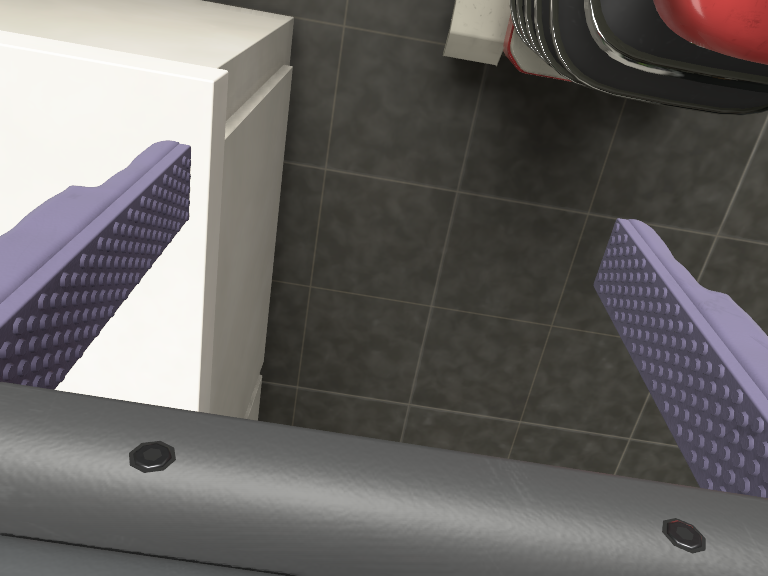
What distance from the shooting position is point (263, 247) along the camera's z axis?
131.3 centimetres

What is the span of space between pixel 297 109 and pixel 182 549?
143.6 centimetres

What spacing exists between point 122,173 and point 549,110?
1356 millimetres

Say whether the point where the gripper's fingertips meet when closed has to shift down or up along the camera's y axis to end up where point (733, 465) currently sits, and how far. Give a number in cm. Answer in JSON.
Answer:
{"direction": "down", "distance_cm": 5.5}

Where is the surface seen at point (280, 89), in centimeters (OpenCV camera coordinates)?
(-18.5, -35.6, 120.4)

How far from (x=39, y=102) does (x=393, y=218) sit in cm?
104.1

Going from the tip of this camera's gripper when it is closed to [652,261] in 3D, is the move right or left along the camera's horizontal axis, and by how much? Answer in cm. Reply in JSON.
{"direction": "right", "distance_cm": 6.6}

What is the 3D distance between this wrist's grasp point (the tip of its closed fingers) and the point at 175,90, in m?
0.39

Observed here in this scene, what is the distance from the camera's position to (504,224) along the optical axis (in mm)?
1534

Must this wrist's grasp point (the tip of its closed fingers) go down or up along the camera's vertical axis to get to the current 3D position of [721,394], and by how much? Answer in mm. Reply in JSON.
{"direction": "down", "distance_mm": 43}

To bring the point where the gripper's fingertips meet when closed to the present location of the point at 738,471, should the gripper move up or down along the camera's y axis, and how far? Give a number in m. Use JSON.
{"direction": "down", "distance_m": 0.056}

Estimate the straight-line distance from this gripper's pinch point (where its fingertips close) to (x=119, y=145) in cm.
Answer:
42.3

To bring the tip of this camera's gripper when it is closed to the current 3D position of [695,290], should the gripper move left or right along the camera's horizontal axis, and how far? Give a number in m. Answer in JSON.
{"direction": "right", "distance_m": 0.070}

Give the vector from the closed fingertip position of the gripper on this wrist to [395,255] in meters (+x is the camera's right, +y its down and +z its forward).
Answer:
(0.022, -0.055, 1.372)

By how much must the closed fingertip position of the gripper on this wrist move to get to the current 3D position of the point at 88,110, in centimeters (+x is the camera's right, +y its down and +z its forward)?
(-24.3, -12.1, 33.4)

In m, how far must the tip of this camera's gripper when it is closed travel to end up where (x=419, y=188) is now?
1.31

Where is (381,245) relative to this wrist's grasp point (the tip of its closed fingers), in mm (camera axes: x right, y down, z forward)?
(-11, -78, 1362)

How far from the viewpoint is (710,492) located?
8.1 centimetres

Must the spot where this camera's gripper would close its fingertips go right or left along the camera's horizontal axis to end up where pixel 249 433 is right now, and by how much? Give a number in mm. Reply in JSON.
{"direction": "left", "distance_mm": 20}

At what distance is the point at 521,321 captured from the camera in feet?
5.41
